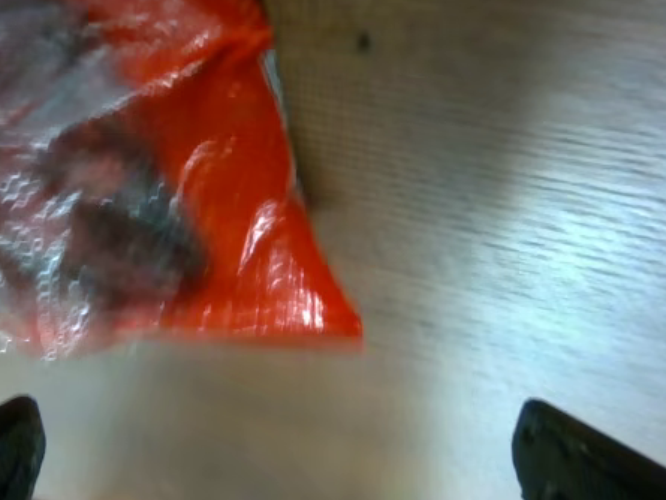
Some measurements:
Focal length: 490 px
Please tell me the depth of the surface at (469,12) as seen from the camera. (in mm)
85 mm
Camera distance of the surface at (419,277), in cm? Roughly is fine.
13 cm
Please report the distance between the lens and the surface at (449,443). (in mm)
183 mm
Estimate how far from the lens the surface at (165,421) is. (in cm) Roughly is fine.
21 cm
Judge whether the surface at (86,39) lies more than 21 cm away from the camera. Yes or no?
no
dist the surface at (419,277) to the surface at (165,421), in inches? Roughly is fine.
6 in
